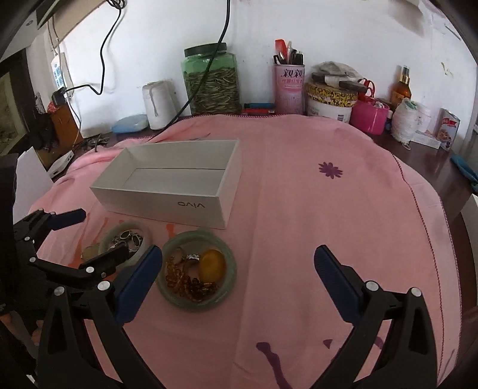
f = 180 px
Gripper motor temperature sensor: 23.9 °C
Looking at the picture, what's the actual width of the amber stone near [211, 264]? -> Close to 22 mm.
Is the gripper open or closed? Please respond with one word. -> Open
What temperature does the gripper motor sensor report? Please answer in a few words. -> 23.9 °C
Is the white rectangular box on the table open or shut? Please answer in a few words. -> It is open.
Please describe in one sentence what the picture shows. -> A black robotic gripper is positioned over a table covered with a pink cloth, on which there are a white rectangular box and two round dishes holding small items, with various containers along the white wall behind.
